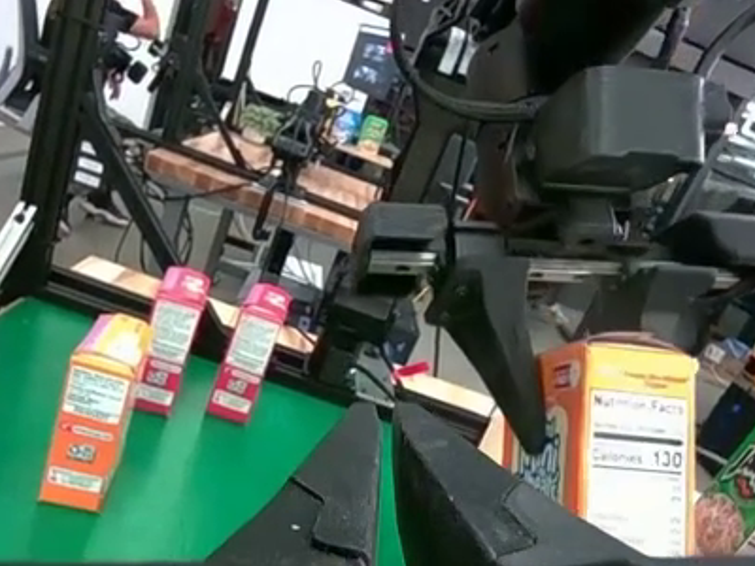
<question>What's the actual width across the orange box at (108, 355) in meters? Just the number.</question>
<answer>0.046</answer>
<question>I need to know which of the red cereal box at (180, 300) and the orange box at (108, 355) is farther from the camera.</question>
<answer>red cereal box</answer>
<question>How long is the orange box at (108, 355) in reality in meters? Just the number.</question>
<answer>0.138</answer>
<question>How long would a straight line from the red cereal box at (180, 300) to the orange box at (108, 355) be in meters? Just the number.</question>
<answer>0.142</answer>
